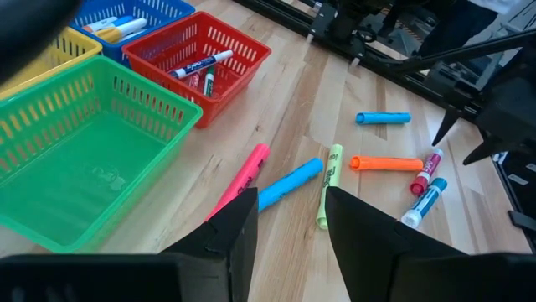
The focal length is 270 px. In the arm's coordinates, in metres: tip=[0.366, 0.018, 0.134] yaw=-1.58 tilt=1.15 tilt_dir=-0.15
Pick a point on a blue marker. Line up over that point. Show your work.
Blue marker: at (306, 172)
Spot straight below the gripper: below the picture
Offset right in the picture ≈ 0.070 m
Offset up in the picture ≈ 0.134 m
Picture right, in the arm's axes = (cos(yaw), sin(yaw)) = (cos(-1.58), sin(-1.58)) = (-0.009, -1.000)
Picture up, in the arm's axes = (-sin(yaw), cos(yaw)) = (1.000, -0.009)
Move = offset right · picture right + offset up · picture up = 0.070 · (-0.009, -1.000) + 0.134 · (1.000, -0.009) = (0.133, -0.071) m
New position = tip + move = (0.366, 0.018) + (0.133, -0.071) = (0.499, -0.053) m
Distance to move = √(0.133² + (-0.071)²) = 0.151 m
Lined up before the move (within 0.02 m)? 0.151 ≥ 0.02, so no
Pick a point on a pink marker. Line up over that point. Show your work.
Pink marker: at (248, 172)
Spot straight below the gripper: below the picture
Offset right in the picture ≈ 0.004 m
Offset up in the picture ≈ 0.115 m
Picture right, in the arm's axes = (cos(yaw), sin(yaw)) = (cos(-1.58), sin(-1.58)) = (-0.009, -1.000)
Picture up, in the arm's axes = (-sin(yaw), cos(yaw)) = (1.000, -0.009)
Move = offset right · picture right + offset up · picture up = 0.004 · (-0.009, -1.000) + 0.115 · (1.000, -0.009) = (0.115, -0.005) m
New position = tip + move = (0.366, 0.018) + (0.115, -0.005) = (0.481, 0.013) m
Distance to move = √(0.115² + (-0.005)²) = 0.115 m
Lined up before the move (within 0.02 m)? 0.115 ≥ 0.02, so no
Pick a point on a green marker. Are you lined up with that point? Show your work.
Green marker: at (209, 78)
Spot straight below the gripper: below the picture
Offset right in the picture ≈ -0.057 m
Offset up in the picture ≈ 0.250 m
Picture right, in the arm's axes = (cos(yaw), sin(yaw)) = (cos(-1.58), sin(-1.58)) = (-0.009, -1.000)
Picture up, in the arm's axes = (-sin(yaw), cos(yaw)) = (1.000, -0.009)
Move = offset right · picture right + offset up · picture up = -0.057 · (-0.009, -1.000) + 0.250 · (1.000, -0.009) = (0.251, 0.055) m
New position = tip + move = (0.366, 0.018) + (0.251, 0.055) = (0.617, 0.073) m
Distance to move = √(0.251² + 0.055²) = 0.257 m
Lined up (within 0.02 m)? 0.257 ≥ 0.02, so no
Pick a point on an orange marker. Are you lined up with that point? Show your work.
Orange marker: at (363, 163)
Spot straight below the gripper: below the picture
Offset right in the picture ≈ 0.156 m
Offset up in the picture ≈ 0.173 m
Picture right, in the arm's axes = (cos(yaw), sin(yaw)) = (cos(-1.58), sin(-1.58)) = (-0.009, -1.000)
Picture up, in the arm's axes = (-sin(yaw), cos(yaw)) = (1.000, -0.009)
Move = offset right · picture right + offset up · picture up = 0.156 · (-0.009, -1.000) + 0.173 · (1.000, -0.009) = (0.172, -0.158) m
New position = tip + move = (0.366, 0.018) + (0.172, -0.158) = (0.538, -0.140) m
Distance to move = √(0.172² + (-0.158)²) = 0.234 m
Lined up (within 0.02 m)? 0.234 ≥ 0.02, so no
